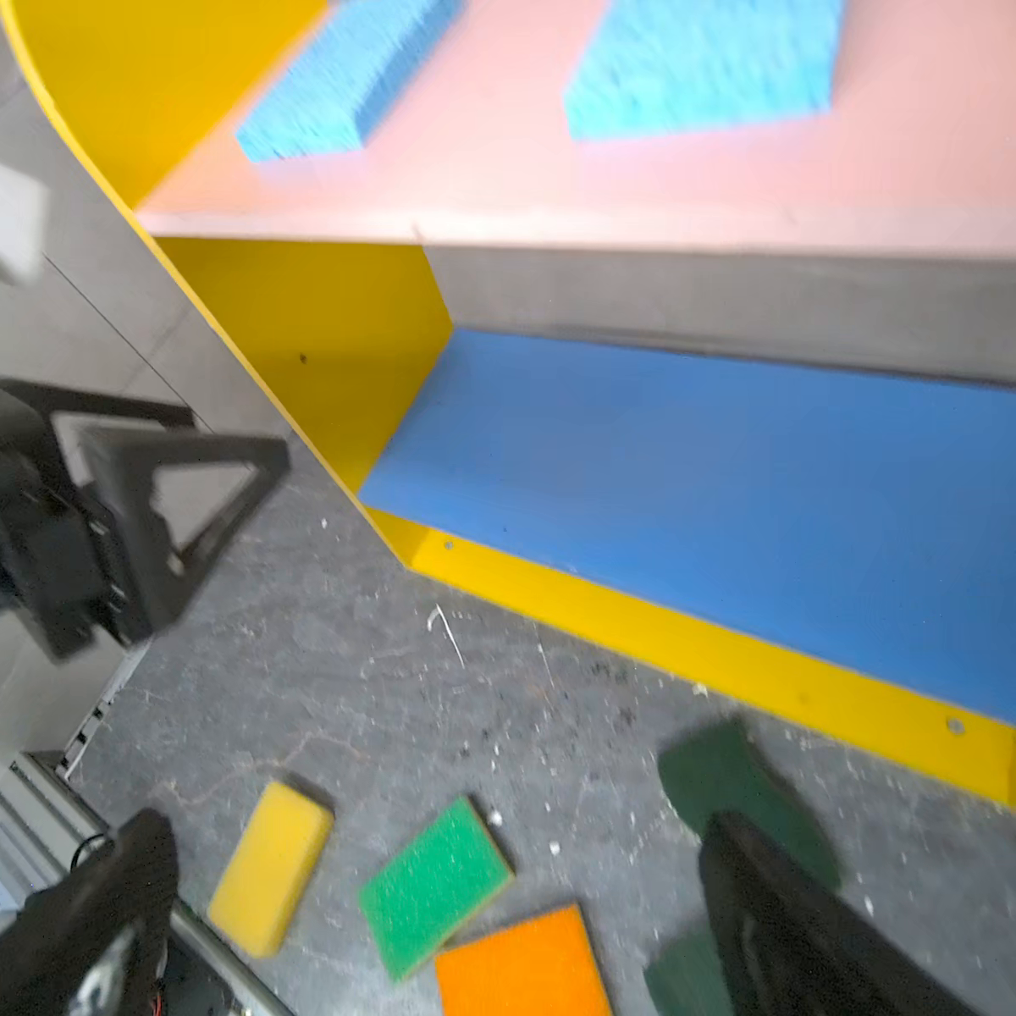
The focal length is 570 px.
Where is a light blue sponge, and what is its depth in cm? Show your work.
Location: (687, 65)
Edge pixels: (577, 69), (832, 69)
Apparent size = 832 − 577 = 255 px
True size ≈ 7.4 cm
Distance = focal length × true size ÷ apparent size = 570 × 7.4 ÷ 255 = 16.5 cm
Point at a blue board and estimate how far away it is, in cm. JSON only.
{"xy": [908, 527], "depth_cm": 34.3}
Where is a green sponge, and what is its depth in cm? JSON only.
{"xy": [450, 873], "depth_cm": 44.8}
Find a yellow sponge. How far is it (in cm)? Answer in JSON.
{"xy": [258, 891], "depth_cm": 48.6}
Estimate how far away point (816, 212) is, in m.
0.14
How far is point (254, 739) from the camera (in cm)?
59.5
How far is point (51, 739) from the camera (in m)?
0.73
